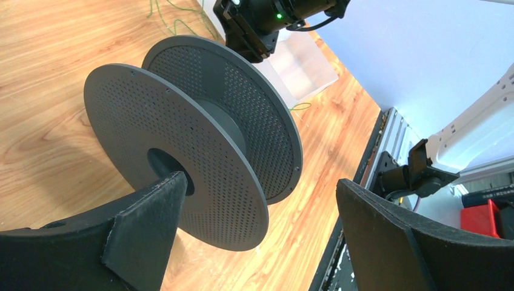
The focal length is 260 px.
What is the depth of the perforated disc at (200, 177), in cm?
19.7
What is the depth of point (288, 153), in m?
0.227
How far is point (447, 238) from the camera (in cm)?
6.5
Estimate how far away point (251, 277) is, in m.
0.341
